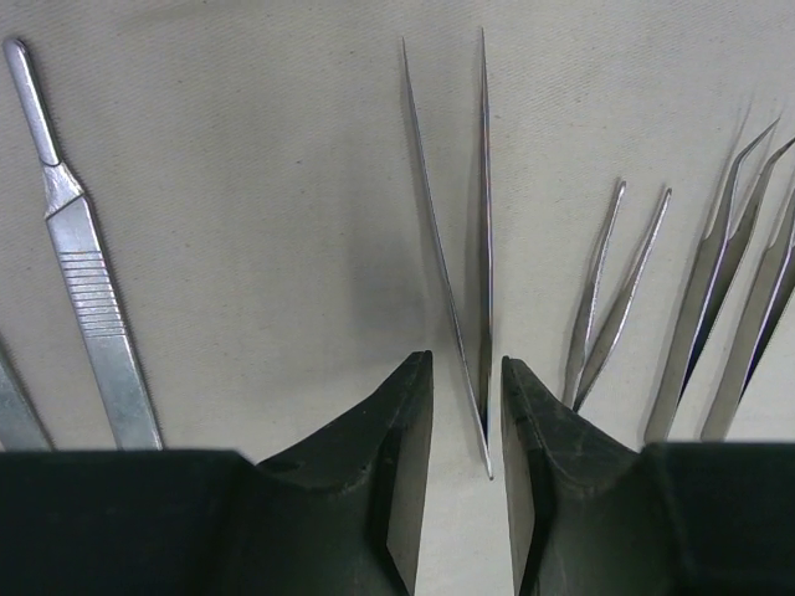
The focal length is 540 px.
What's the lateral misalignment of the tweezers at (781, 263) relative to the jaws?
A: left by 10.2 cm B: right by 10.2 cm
B
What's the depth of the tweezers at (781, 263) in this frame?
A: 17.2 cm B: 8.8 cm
A
